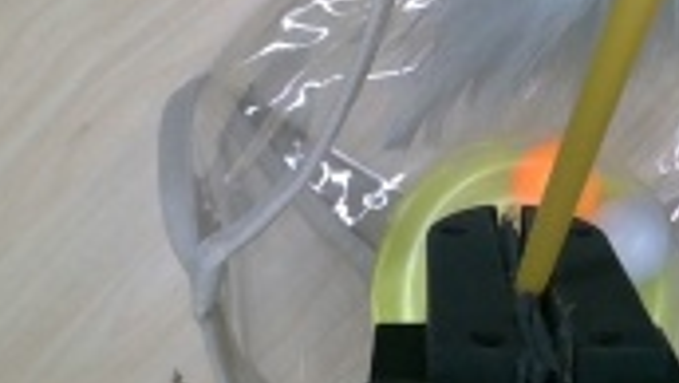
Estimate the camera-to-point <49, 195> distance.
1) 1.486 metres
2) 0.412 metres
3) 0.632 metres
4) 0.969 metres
2) 0.412 metres
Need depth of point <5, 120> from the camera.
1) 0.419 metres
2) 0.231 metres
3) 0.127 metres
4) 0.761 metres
1) 0.419 metres
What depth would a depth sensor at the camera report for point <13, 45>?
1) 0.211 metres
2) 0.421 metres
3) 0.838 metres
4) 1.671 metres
2) 0.421 metres
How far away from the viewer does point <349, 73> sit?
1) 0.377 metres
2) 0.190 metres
1) 0.377 metres
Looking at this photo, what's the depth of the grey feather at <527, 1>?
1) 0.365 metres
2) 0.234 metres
1) 0.365 metres
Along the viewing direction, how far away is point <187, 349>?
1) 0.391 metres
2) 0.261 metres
1) 0.391 metres
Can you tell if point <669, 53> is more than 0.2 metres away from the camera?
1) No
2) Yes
2) Yes
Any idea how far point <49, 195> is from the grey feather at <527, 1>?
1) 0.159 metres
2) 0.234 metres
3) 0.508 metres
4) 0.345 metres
2) 0.234 metres
